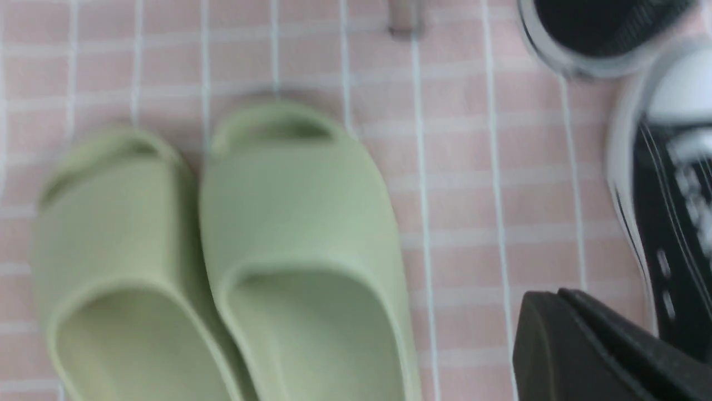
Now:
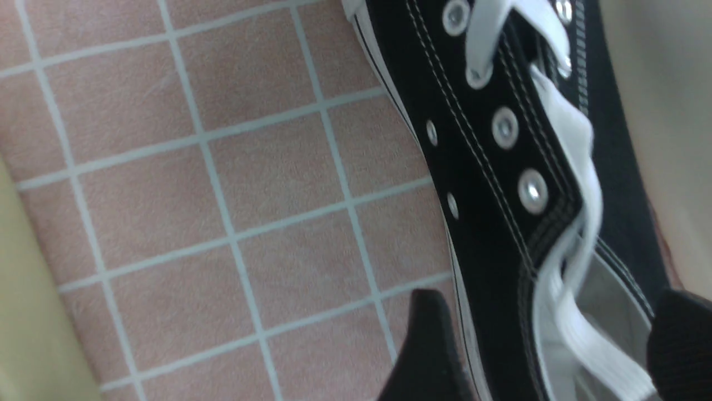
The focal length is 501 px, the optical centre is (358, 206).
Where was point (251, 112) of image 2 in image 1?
[535, 233]
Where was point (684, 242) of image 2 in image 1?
out of view
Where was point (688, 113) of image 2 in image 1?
out of view
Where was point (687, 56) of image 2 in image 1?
out of view
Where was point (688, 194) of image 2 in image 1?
out of view
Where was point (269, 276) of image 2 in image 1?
hidden
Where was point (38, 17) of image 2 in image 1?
[427, 161]
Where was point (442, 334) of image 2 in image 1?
on the gripper
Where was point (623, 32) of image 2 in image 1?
out of view
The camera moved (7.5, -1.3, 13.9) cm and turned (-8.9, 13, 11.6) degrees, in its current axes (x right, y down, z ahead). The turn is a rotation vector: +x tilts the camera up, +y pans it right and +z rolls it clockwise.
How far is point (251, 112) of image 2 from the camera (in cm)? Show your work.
In image 1: (535, 233)
Lens distortion: small
With the camera's turn undone = (535, 233) rotated by (8.9, -13, -11.6) degrees = (410, 132)
Shift in x = 410 - 251 = 159 px
Pixels from centre = 410 - 358 = 52 px
Depth = (focal length * move right - pixels from centre * move ahead) / shift = (501 * 7.5 - 52 * 13.9) / 159 = (3757.5 - 722.8) / 159 = 3034.7 / 159 = 19.1 cm
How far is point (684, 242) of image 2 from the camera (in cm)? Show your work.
In image 1: out of view, so can't triangulate
Depth by eye: about 19.9 cm
